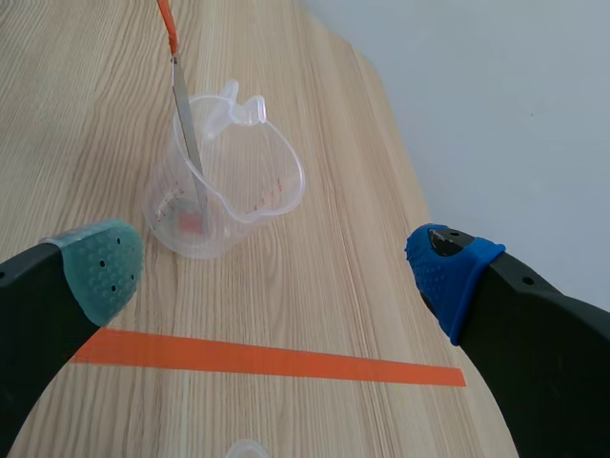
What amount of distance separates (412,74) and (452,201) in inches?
13.34

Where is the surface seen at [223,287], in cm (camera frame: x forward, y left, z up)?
(28.4, 6.7, -4.6)

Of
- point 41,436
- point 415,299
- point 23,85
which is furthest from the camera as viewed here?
point 415,299

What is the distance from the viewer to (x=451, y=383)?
40.8cm

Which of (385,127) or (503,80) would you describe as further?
(503,80)

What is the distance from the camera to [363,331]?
36.0 centimetres

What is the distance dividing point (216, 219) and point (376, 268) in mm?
240

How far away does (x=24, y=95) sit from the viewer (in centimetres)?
25.8

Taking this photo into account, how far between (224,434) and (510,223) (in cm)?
93.2

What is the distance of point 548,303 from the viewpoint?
69 mm

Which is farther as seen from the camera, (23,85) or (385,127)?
(385,127)

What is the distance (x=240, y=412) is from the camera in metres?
0.243

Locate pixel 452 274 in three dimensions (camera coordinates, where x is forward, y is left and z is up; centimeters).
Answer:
(9.9, -3.8, -1.3)

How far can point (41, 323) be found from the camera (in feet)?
0.264

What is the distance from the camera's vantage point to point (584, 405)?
0.205ft

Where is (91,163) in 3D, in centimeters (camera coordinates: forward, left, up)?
(26.5, 15.7, 4.5)

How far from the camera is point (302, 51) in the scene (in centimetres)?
60.3

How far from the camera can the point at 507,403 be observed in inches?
3.24

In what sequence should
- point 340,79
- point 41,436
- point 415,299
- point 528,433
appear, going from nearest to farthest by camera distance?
point 528,433
point 41,436
point 415,299
point 340,79

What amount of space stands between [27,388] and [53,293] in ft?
0.066

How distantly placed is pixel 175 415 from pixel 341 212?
0.283 m

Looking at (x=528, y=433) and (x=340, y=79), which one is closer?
(x=528, y=433)

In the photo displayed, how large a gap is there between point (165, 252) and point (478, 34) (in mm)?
807
